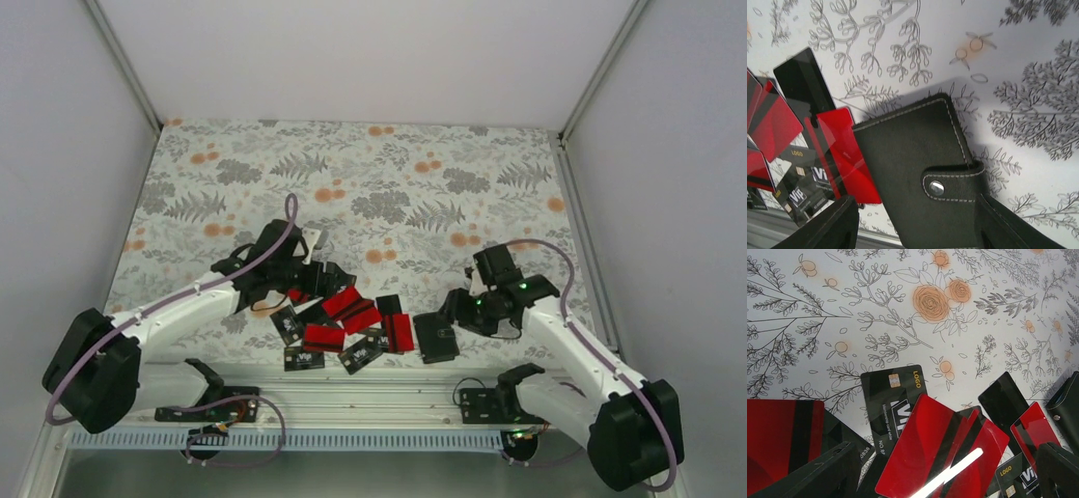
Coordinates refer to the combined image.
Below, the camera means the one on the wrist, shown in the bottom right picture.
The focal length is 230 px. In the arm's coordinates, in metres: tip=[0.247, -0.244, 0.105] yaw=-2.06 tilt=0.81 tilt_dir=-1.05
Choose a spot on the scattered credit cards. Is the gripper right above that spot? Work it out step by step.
Scattered credit cards: pixel (931, 451)
Spot straight below the gripper: (890, 440)
Gap right in the image: about 0.037 m
Gap up in the image: about -0.011 m
Image right, in the arm's axes = (cos(yaw), sin(yaw)) = (cos(-2.06), sin(-2.06)) = (-0.470, -0.883)
Image up, in the arm's axes = (-sin(yaw), cos(yaw)) = (0.883, -0.470)
Move = gap right * image right + gap up * image up = 0.037 * (-0.470, -0.883) + (-0.011) * (0.883, -0.470) = (-0.027, -0.028) m
Goal = tip + move = (0.247, -0.244) + (-0.027, -0.028) = (0.220, -0.272) m
Length of the move = sqrt((-0.027)^2 + (-0.028)^2) = 0.039 m
Lined up (within 0.02 m)? 0.039 >= 0.02, so no
